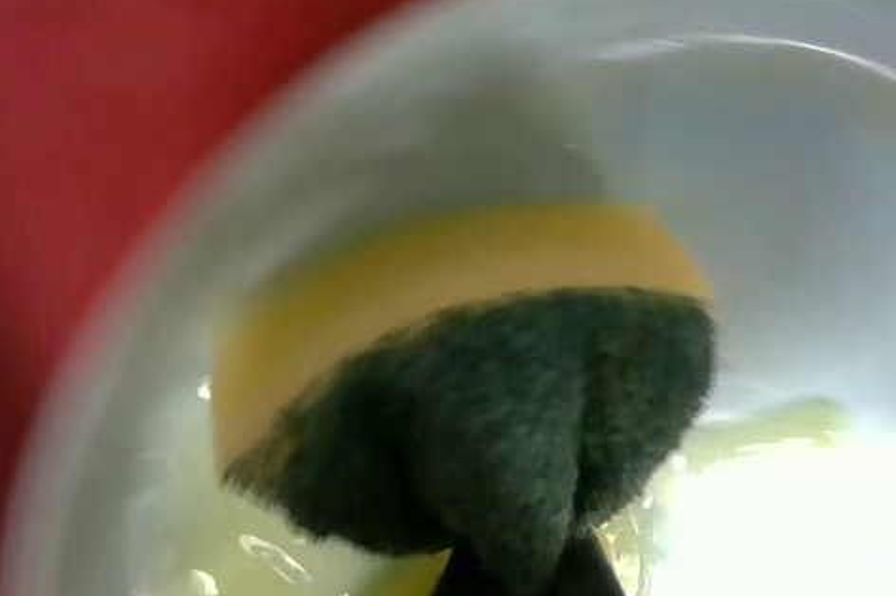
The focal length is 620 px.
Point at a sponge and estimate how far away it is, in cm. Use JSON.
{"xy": [462, 378], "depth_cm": 7.7}
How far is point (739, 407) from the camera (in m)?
0.103
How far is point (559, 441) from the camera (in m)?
0.080
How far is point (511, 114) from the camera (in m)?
0.080
